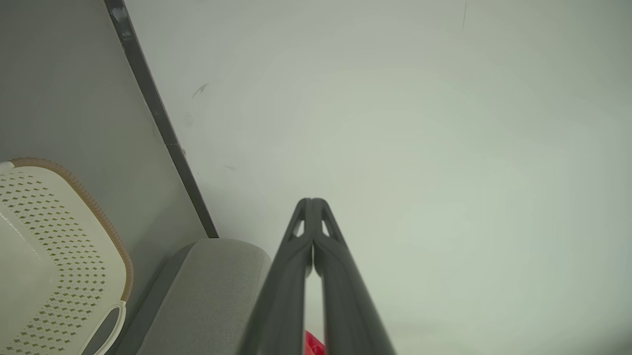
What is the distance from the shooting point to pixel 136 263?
2.149ft

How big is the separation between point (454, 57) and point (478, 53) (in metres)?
0.060

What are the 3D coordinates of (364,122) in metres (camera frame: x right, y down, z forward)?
(0.145, -0.142, 0.724)

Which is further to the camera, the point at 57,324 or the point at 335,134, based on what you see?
the point at 335,134

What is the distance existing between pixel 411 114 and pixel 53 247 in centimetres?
85.1

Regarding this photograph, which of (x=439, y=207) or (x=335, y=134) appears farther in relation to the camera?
(x=439, y=207)

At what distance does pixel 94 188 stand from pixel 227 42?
0.476 meters

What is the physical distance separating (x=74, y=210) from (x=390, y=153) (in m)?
0.752

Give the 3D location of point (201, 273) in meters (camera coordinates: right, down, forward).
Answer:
(-0.303, 0.275, 0.631)

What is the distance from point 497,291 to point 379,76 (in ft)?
3.998

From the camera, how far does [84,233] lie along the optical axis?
38.6cm

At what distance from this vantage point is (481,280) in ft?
3.630

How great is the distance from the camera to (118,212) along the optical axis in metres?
0.603

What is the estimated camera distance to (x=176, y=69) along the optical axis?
660 mm

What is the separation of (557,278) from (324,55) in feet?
4.790

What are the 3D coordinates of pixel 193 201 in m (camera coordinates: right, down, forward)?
(-0.468, 0.120, 0.917)

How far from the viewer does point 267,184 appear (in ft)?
2.835

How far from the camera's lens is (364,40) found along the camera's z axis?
61.0 cm

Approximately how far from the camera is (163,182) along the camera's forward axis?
2.553 feet

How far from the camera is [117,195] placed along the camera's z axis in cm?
60.5

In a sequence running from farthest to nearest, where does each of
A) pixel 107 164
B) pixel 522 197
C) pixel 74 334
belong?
pixel 522 197
pixel 107 164
pixel 74 334

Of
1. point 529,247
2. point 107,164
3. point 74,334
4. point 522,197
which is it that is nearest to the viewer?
point 74,334
